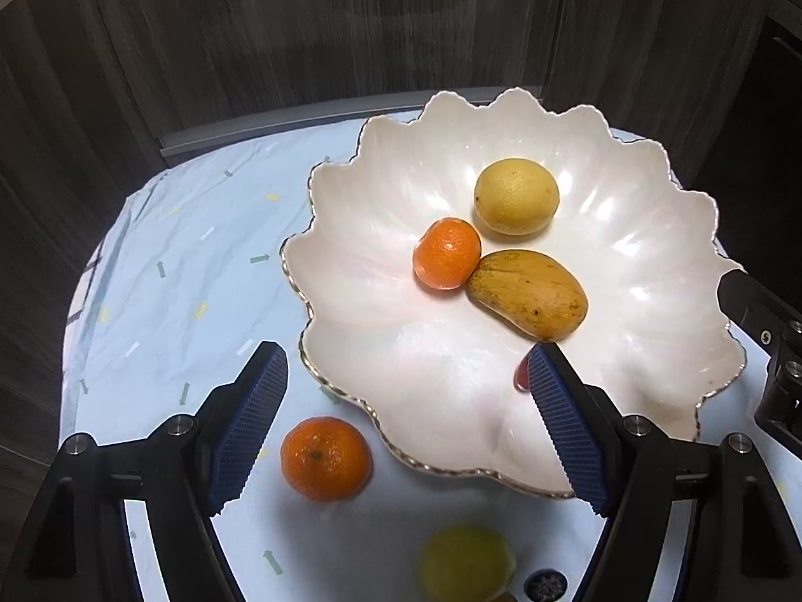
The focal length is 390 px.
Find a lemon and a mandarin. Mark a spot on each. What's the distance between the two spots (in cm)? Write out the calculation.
Lemon: pixel (516, 196), depth ≈ 24.7 cm
Mandarin: pixel (327, 459), depth ≈ 16.8 cm
Difference in the image plane ≈ 17.5 cm
Depth difference = 24.7 − 16.8 = 7.9 cm
Straight-line distance = √(difference in the image plane² + depth difference²) = √(17.5² + 7.9²) = 19.2 cm
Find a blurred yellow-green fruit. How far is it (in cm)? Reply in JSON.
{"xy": [467, 567], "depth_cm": 12.7}
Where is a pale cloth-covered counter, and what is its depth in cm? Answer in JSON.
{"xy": [171, 271], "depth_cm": 27.5}
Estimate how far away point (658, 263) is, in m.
0.246
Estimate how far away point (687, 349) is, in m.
0.192
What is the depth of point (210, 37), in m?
0.393
